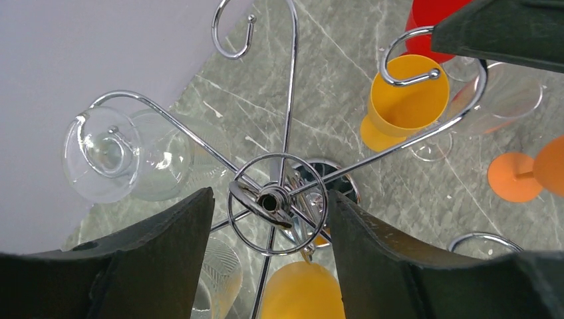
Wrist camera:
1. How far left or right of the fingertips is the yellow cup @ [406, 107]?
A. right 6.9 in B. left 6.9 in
A
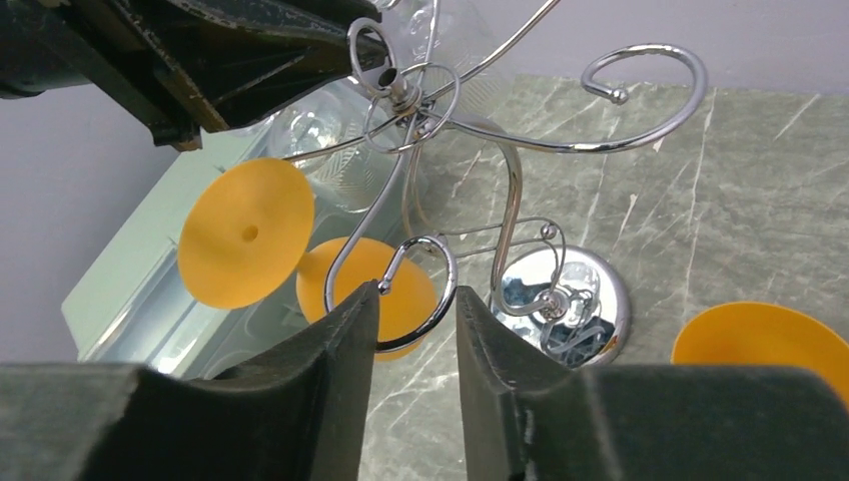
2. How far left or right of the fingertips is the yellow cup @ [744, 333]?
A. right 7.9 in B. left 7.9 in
A
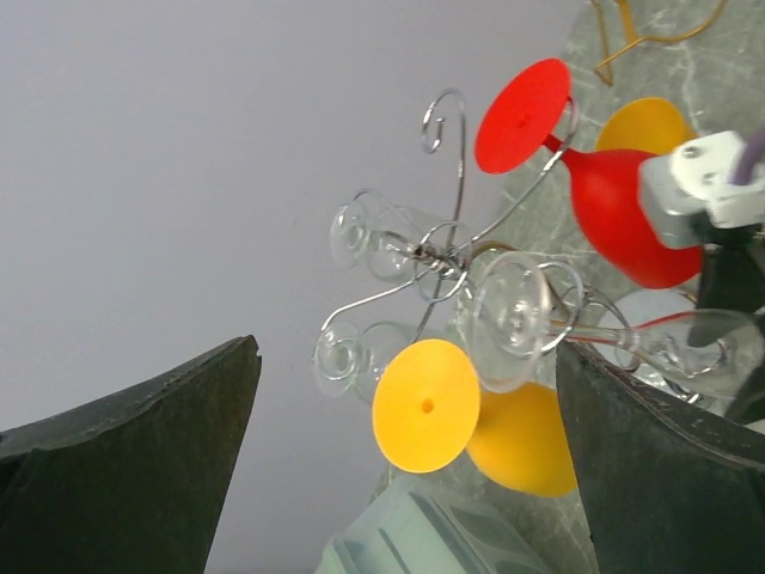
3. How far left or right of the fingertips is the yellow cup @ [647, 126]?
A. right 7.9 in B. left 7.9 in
A
